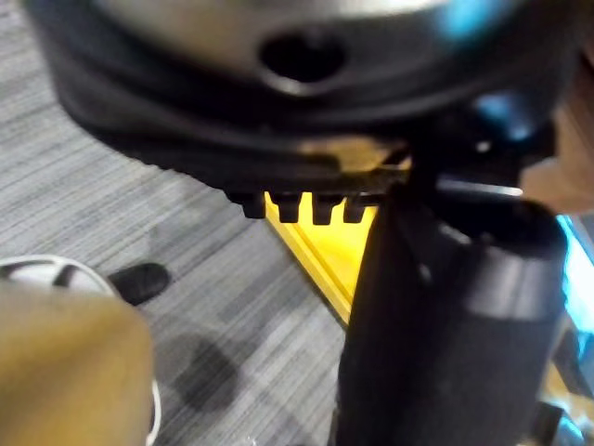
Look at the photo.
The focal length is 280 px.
Operator: Verify: the spot at column 221, row 376 has smaller depth from the camera than the spot at column 389, row 119. Answer yes or no.
Robot: No
Operator: Check if the spot at column 109, row 101 is closer to camera than the spot at column 7, row 229. Answer yes or no.
Robot: Yes
Operator: The spot at column 341, row 424 is how far from the camera? Measure in cm.
Robot: 7.1 cm
Operator: depth of the spot at column 212, row 159
Measure in cm.
Robot: 6.2 cm
Operator: Length of the straight line joining the spot at column 311, row 418 and the spot at column 389, row 119? Measure in cm.
Robot: 68.2 cm
